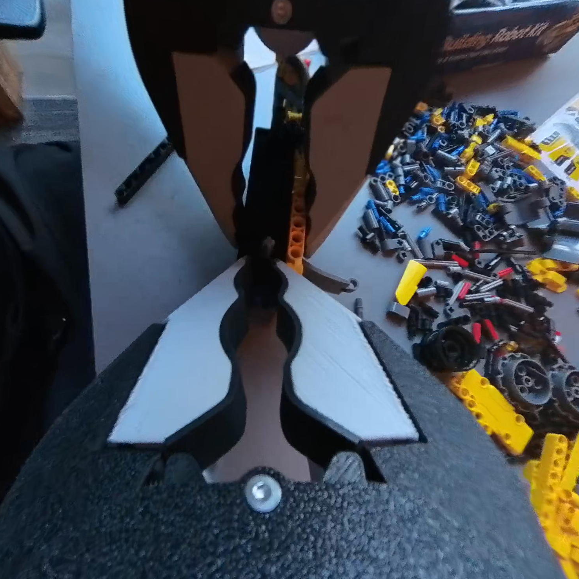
Operator: How much larger is the depth of the spot at pixel x=459, y=214 than that of the spot at pixel x=347, y=285?
a: 2.4 centimeters
b: 4.8 centimeters
c: 18.4 centimeters
d: 9.4 centimeters
Robot: d
Operator: In this picture, how far from the camera is the spot at pixel x=290, y=336?
a: 10.4 centimeters
b: 22.3 centimeters
c: 32.8 centimeters
d: 15.2 centimeters
Robot: a
Operator: The spot at pixel x=85, y=297 and the spot at pixel x=322, y=171: which is further from the camera?
a: the spot at pixel x=85, y=297
b: the spot at pixel x=322, y=171
Robot: a
Operator: How far away from the viewer does the spot at pixel x=136, y=35 sit?
a: 4.8 centimeters
b: 9.7 centimeters
c: 1.2 centimeters
d: 2.4 centimeters
Robot: b
